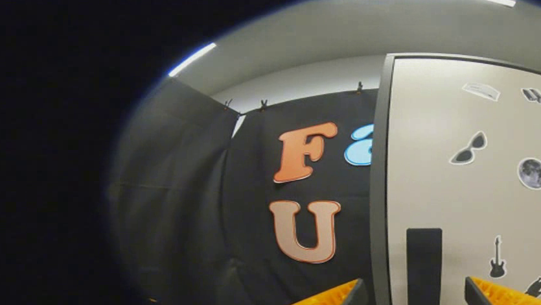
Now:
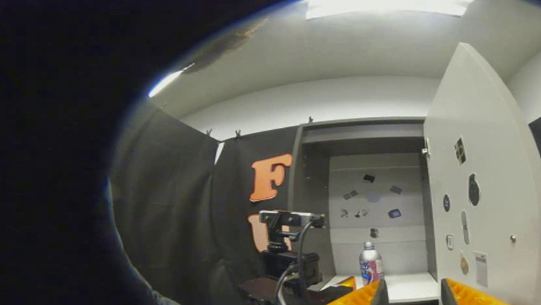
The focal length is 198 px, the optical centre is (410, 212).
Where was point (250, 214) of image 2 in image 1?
[272, 200]
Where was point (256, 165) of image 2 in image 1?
[285, 137]
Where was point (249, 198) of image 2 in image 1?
[272, 178]
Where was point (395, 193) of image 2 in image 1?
hidden
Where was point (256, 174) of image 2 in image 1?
[285, 148]
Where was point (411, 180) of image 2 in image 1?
hidden
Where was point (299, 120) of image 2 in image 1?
[341, 91]
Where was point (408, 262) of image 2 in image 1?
hidden
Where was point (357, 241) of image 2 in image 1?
hidden
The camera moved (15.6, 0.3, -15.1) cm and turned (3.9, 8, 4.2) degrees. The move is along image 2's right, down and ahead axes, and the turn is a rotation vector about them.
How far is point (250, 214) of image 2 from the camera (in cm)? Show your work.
In image 1: (272, 200)
Lens distortion: too large to triangulate
Estimated depth ≈ 73.2 cm
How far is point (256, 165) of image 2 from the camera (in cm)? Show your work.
In image 1: (285, 137)
Lens distortion: too large to triangulate
Estimated depth ≈ 72.3 cm
